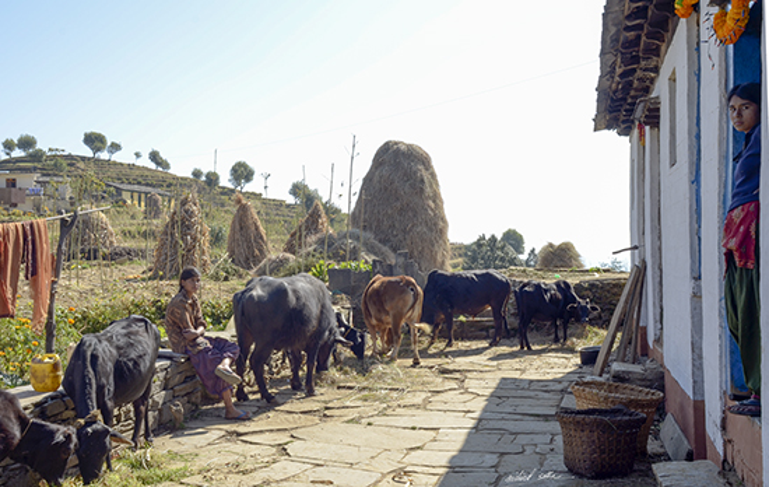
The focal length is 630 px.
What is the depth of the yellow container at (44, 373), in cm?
515.2
